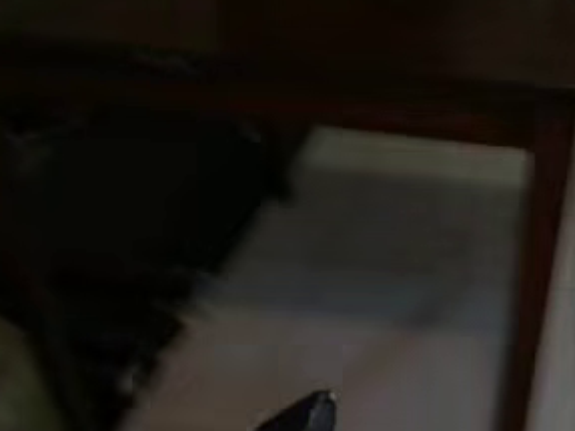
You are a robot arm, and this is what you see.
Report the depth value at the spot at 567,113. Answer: 709 millimetres
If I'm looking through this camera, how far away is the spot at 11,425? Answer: 878 millimetres
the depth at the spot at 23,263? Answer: 995 millimetres
